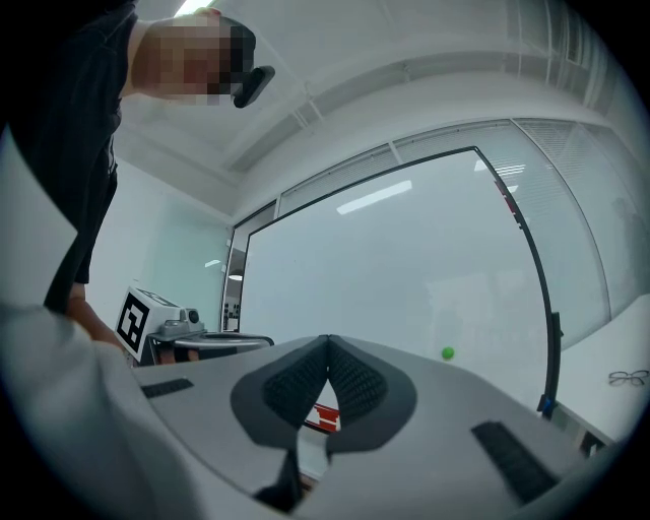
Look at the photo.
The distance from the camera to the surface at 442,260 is 35.6 centimetres.
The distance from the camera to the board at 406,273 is 40.1 centimetres.
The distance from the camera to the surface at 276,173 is 167.8 centimetres.
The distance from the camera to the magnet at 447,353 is 28.8 centimetres.
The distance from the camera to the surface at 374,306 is 42.5 centimetres.
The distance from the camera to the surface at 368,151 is 105.4 centimetres.
